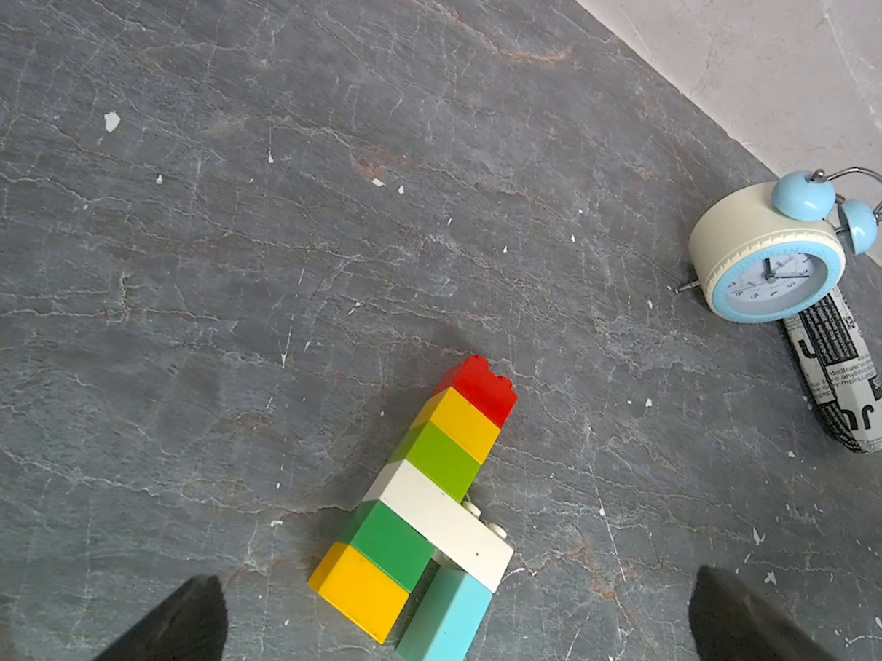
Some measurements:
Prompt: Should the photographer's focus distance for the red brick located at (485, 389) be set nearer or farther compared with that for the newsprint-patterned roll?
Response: nearer

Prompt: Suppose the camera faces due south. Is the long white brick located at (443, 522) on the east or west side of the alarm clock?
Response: east

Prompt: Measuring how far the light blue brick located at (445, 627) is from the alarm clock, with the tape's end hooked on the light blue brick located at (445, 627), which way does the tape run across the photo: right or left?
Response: right

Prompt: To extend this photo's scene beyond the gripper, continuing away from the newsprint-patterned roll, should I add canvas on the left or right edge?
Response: left

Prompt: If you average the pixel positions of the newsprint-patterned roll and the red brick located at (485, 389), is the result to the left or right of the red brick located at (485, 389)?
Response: right

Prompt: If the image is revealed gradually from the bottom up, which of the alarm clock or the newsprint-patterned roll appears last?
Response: the alarm clock

